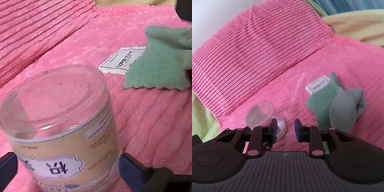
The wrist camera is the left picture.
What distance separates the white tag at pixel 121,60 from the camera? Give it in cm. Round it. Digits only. 33
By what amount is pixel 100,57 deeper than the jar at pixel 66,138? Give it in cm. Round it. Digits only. 26
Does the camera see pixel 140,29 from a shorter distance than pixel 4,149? nope
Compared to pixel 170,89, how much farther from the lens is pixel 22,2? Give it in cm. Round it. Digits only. 25
